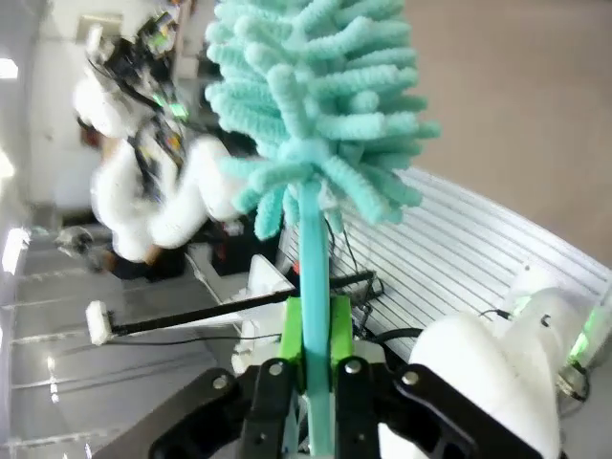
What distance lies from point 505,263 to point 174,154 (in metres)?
2.198

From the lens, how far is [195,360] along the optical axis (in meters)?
3.633

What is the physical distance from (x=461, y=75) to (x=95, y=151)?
612.8 centimetres

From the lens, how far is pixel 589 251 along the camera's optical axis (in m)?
0.390

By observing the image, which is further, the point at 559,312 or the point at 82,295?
the point at 82,295

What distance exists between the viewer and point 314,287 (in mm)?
115

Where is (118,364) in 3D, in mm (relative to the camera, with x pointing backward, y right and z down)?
(-2981, -1904, 1300)

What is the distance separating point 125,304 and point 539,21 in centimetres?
446.2

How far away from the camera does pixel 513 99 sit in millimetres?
460

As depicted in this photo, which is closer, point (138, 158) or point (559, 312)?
point (559, 312)

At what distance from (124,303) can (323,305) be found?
440.8cm

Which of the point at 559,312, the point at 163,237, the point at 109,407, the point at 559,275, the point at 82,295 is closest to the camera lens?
the point at 559,312

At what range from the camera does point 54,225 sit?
4.656 meters

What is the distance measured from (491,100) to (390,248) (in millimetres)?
482

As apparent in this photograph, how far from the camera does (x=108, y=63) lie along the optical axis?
60.4cm

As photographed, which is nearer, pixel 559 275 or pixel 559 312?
pixel 559 312

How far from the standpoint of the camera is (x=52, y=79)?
4134 mm

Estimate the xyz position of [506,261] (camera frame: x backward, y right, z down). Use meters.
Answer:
(-0.635, 0.418, 0.052)

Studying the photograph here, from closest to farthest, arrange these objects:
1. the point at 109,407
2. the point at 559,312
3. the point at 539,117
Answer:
the point at 539,117 < the point at 559,312 < the point at 109,407

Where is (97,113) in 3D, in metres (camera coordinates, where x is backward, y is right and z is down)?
(-0.683, -0.499, -0.295)

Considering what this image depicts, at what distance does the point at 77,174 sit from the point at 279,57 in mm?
6447

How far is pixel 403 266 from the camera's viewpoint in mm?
863

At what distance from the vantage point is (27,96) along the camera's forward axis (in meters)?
3.963
